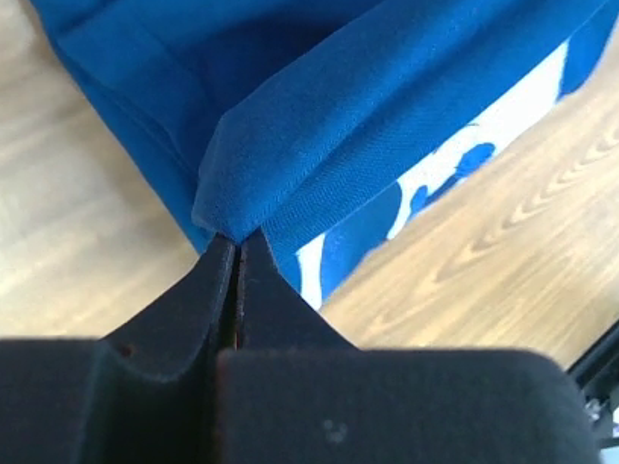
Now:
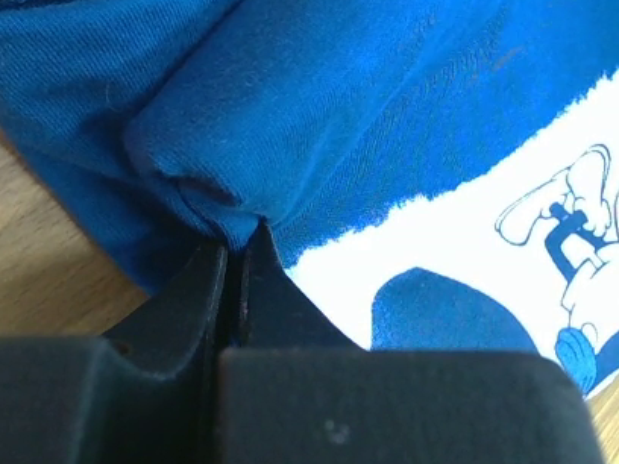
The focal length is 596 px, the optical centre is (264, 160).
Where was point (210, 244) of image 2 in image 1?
on the gripper
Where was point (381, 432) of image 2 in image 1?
on the gripper
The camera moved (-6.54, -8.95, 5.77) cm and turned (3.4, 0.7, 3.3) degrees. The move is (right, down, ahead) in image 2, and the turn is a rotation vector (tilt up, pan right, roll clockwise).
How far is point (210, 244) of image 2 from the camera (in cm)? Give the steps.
Match in image 1: it moves with the camera, so can't triangulate
Depth by eye ≈ 12.7 cm
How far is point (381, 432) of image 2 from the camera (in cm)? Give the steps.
Match in image 1: it moves with the camera, so can't triangulate
Depth by eye ≈ 3.1 cm
